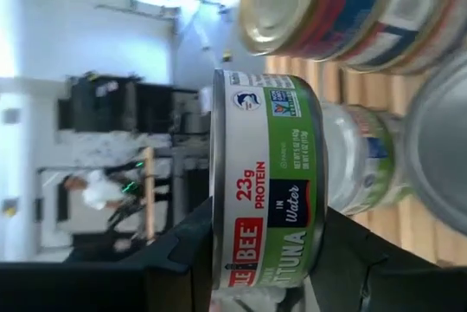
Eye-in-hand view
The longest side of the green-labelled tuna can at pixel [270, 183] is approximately 7.1 centimeters.
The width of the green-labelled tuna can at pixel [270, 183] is 3.4 centimeters.
